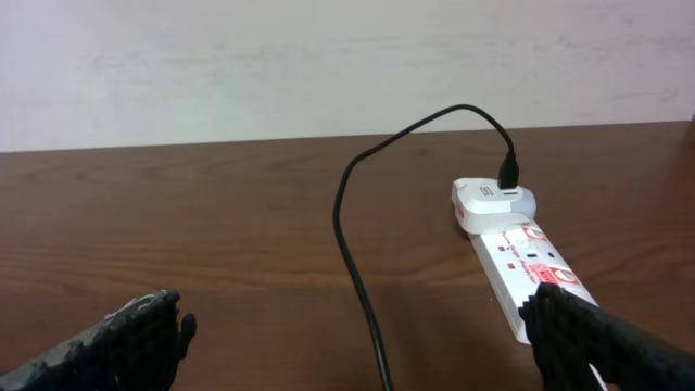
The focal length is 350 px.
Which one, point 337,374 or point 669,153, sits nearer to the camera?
point 337,374

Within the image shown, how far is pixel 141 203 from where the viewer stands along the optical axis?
0.470 m

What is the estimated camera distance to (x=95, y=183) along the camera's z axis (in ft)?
1.730

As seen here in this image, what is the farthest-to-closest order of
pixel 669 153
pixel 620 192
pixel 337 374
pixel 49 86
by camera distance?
pixel 49 86 > pixel 669 153 > pixel 620 192 > pixel 337 374

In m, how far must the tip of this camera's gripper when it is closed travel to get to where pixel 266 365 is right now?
0.199

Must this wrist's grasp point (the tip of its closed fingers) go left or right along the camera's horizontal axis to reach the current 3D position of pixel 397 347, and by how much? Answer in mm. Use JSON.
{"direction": "right", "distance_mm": 41}

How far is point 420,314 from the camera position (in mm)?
292

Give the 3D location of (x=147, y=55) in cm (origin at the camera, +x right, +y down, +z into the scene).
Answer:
(-31.4, -22.0, 55.7)

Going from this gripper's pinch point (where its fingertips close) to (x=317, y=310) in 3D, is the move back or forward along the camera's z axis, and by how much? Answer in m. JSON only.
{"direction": "forward", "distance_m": 0.207}

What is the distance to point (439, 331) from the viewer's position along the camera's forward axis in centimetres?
27.7

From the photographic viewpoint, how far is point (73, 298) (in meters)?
0.331

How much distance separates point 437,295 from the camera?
1.006ft

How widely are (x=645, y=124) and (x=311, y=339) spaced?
665 millimetres

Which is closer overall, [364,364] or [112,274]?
[364,364]

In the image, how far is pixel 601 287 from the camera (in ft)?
0.999

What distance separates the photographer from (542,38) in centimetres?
54.0

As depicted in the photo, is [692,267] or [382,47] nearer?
[692,267]

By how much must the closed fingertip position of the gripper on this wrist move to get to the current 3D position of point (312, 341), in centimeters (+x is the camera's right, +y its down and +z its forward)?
(-2.5, 8.1, 18.1)

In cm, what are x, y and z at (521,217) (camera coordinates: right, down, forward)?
(16.6, 2.2, 32.8)

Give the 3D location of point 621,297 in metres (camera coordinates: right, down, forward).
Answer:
(0.234, 0.087, 0.295)

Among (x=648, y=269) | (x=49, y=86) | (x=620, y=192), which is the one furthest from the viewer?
(x=49, y=86)

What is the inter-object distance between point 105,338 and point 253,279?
270 mm

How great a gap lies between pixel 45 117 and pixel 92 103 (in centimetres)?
9.8

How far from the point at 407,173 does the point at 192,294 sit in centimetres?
31.1

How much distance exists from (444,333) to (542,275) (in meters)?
0.094

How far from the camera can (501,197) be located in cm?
32.9
